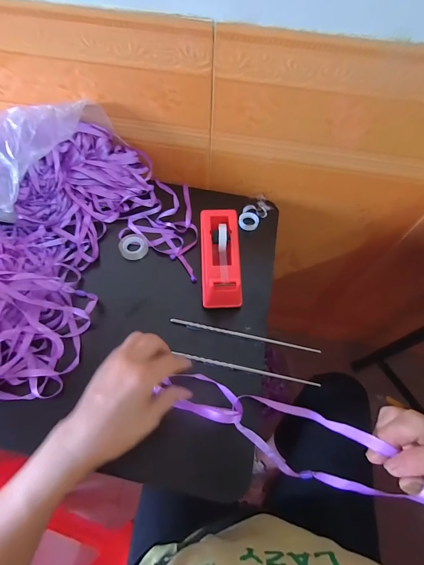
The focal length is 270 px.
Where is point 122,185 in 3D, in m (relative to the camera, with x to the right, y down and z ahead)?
(-0.173, -0.188, 0.529)

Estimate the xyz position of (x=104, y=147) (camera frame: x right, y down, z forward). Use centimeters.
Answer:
(-20.3, -25.6, 51.9)

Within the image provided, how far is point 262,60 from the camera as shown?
39.1cm

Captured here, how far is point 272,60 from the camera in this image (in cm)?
38.9

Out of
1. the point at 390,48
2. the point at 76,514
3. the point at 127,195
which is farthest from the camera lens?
the point at 76,514

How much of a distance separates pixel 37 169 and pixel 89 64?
0.190 m

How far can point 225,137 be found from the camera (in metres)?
0.500

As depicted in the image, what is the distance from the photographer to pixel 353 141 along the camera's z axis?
1.597ft

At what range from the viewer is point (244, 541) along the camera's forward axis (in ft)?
0.973

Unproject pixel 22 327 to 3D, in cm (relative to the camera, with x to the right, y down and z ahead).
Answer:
(-26.8, 6.4, 38.8)

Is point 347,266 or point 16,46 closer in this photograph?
point 16,46

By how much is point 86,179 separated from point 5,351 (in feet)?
1.068

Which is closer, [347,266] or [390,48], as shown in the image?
[390,48]

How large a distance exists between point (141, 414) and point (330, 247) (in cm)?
62.7

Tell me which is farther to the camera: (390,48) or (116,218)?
(116,218)

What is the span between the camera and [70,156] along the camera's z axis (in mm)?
508

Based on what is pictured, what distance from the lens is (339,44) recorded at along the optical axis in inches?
14.44

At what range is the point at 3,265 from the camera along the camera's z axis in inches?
16.05

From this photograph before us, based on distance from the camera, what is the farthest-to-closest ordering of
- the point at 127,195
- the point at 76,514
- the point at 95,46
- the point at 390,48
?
the point at 76,514, the point at 127,195, the point at 95,46, the point at 390,48

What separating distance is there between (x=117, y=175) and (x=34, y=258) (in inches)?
8.29

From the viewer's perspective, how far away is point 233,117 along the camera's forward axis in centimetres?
46.6

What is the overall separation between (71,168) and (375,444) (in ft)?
1.923

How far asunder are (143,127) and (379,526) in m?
0.844
